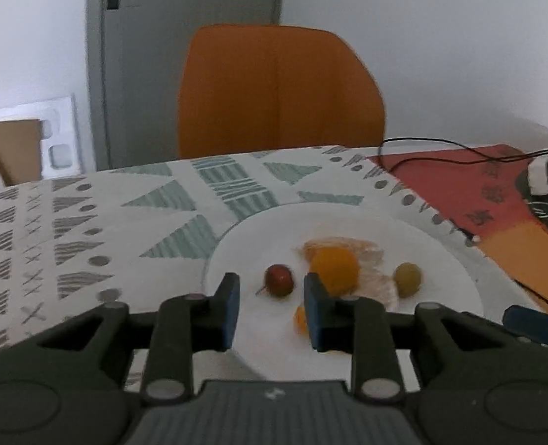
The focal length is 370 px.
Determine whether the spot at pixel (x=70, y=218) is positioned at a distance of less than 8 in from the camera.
No.
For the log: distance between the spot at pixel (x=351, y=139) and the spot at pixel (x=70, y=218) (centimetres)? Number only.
62.2
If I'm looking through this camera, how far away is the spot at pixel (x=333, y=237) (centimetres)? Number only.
32.7
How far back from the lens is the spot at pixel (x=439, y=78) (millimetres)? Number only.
904
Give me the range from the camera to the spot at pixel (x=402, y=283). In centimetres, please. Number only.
28.2
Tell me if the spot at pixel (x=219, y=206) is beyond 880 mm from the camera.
No.
